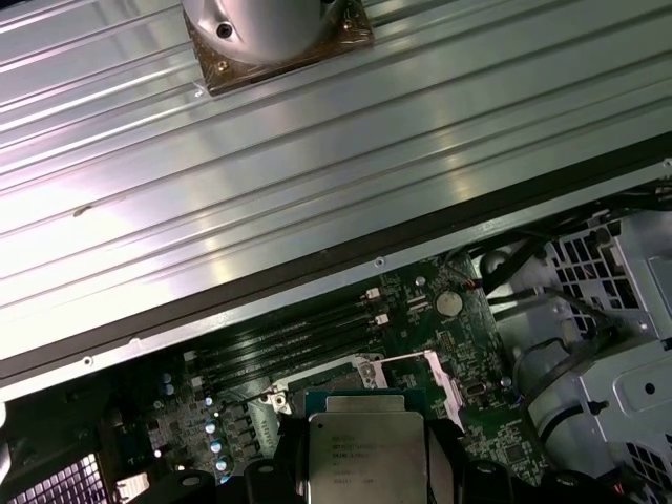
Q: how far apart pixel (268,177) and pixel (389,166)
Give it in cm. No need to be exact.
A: Best guess: 11 cm.
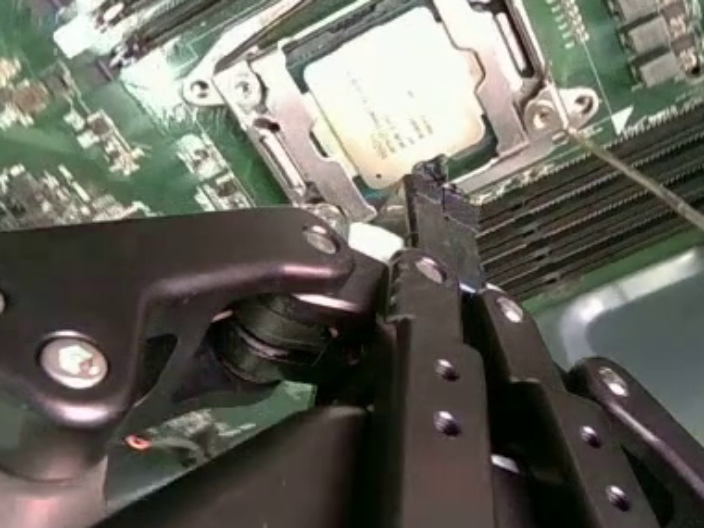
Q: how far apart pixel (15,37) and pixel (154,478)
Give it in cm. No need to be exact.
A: Best guess: 17 cm.
